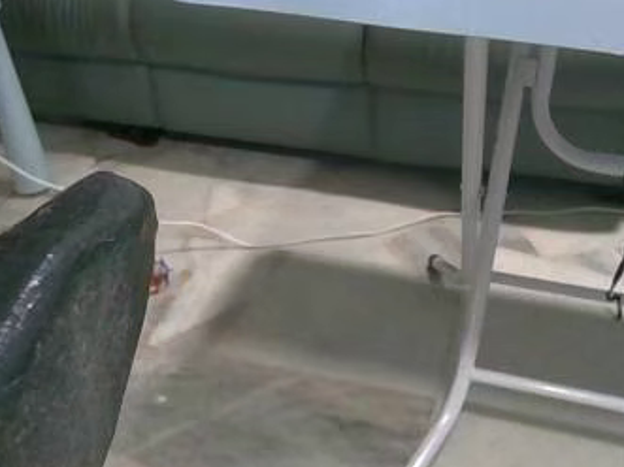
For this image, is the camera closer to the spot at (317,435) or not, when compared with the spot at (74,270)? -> no
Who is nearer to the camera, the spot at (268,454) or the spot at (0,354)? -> The closer one is the spot at (0,354).
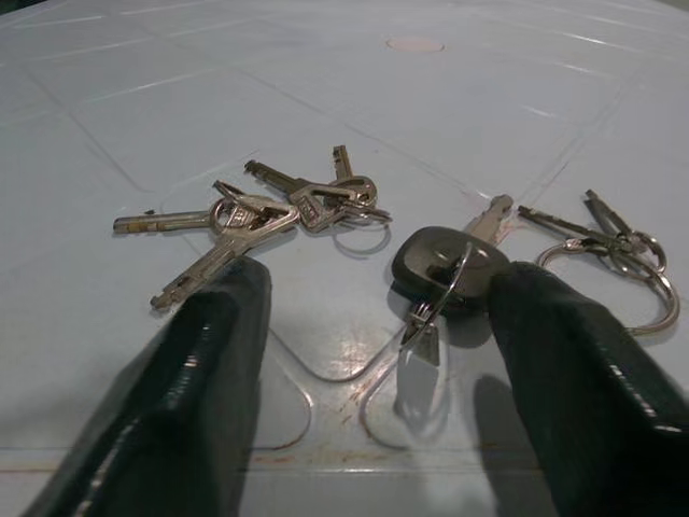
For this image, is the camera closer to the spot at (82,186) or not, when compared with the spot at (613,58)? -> yes
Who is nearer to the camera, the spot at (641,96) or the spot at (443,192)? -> The closer one is the spot at (443,192).
